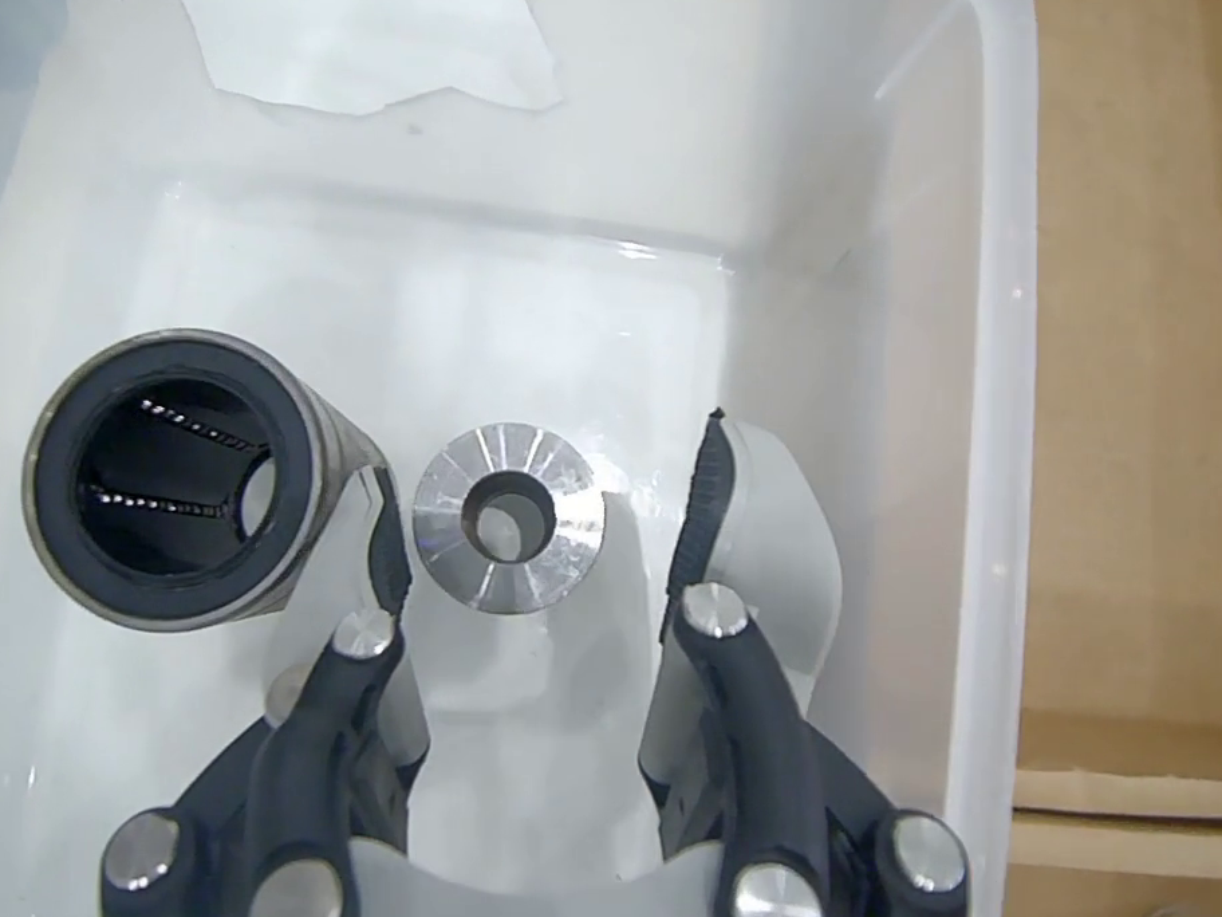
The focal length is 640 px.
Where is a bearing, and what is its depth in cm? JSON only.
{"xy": [173, 477], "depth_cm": 13.2}
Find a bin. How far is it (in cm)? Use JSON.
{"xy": [996, 231], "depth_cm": 9.2}
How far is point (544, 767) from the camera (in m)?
0.171
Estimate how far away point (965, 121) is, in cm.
9.8
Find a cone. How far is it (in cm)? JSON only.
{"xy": [556, 563], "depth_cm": 12.6}
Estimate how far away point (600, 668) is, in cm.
17.5
